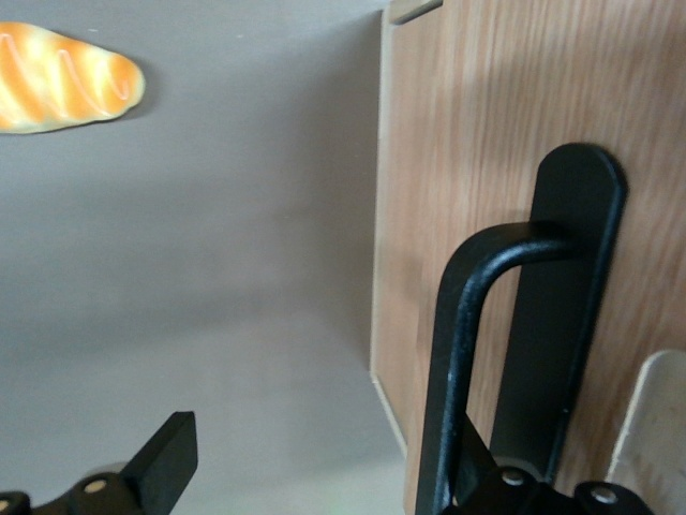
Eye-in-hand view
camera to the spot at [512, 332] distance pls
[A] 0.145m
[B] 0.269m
A
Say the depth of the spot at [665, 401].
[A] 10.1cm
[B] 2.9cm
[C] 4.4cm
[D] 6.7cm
A
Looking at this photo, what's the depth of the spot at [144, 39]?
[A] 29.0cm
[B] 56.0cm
A
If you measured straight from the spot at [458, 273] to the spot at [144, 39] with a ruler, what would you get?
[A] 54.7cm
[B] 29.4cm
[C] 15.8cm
B
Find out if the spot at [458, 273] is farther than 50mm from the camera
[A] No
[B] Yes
B
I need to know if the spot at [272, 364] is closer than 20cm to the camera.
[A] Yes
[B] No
B
